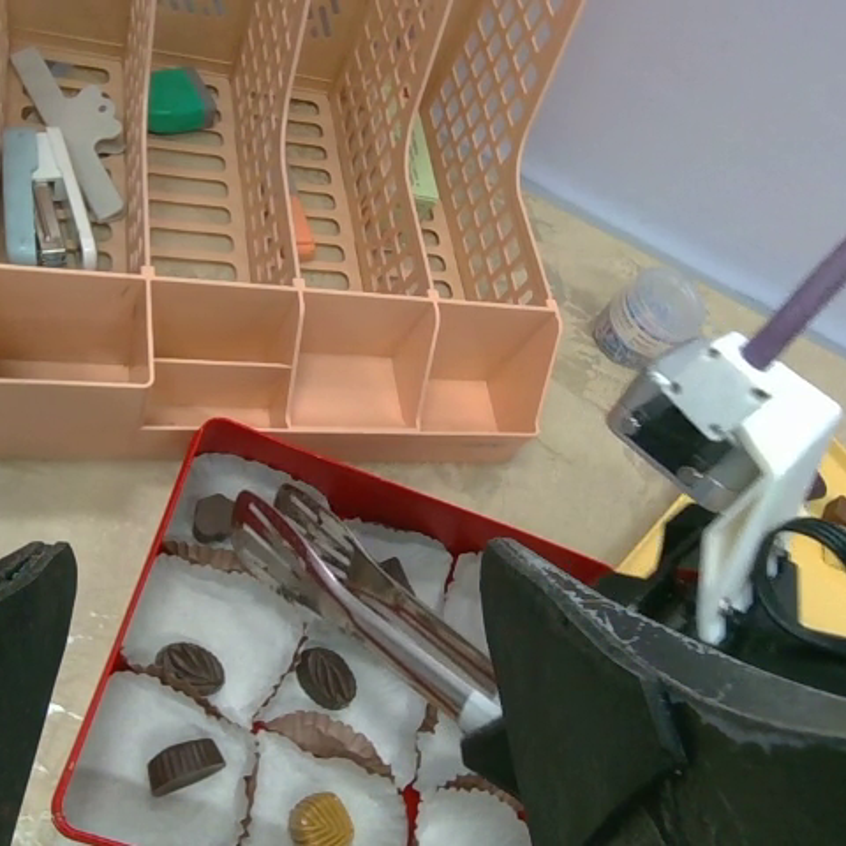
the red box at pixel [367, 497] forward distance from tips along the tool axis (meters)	0.172
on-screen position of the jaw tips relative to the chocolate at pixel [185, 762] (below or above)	above
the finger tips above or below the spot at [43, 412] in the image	below
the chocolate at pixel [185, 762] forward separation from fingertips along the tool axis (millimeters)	41
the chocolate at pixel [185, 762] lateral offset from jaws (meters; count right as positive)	-0.052
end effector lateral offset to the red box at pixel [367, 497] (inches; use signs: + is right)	1.5
